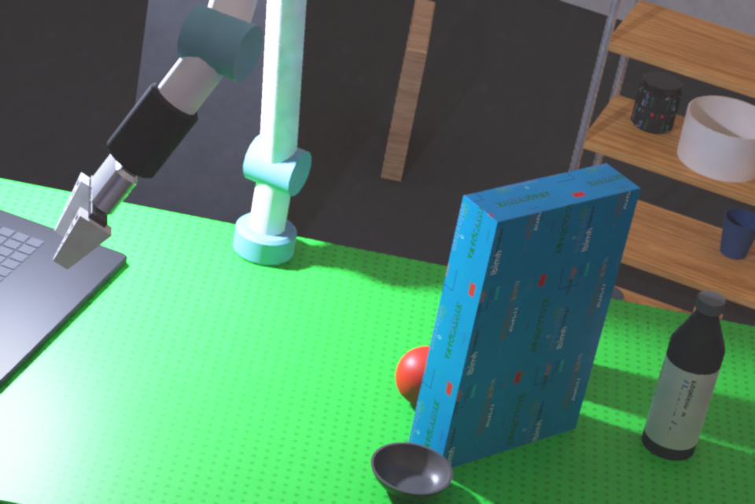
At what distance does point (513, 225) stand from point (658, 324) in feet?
1.731

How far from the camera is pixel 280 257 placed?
8.287 feet

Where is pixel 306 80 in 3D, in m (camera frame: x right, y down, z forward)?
(-0.169, -0.406, 5.040)

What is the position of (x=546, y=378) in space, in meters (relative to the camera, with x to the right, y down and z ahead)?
(0.180, 0.135, 2.267)

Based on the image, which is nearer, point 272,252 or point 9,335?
point 9,335

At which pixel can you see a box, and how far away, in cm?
(522,312), 218.1 cm

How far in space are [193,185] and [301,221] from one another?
0.564m

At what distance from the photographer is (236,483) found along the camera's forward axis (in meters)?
2.163

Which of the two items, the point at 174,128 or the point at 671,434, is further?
the point at 671,434

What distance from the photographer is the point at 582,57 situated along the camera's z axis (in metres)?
5.416

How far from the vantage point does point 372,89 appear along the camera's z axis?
16.605 ft

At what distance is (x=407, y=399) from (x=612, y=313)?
0.367 metres

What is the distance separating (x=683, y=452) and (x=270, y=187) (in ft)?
1.871

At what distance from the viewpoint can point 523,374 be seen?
88.11 inches

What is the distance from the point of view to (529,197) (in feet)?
7.002

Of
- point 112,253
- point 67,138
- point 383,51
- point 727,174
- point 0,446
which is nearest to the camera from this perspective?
point 0,446

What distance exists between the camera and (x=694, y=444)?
2.332 meters

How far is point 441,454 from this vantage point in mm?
2228
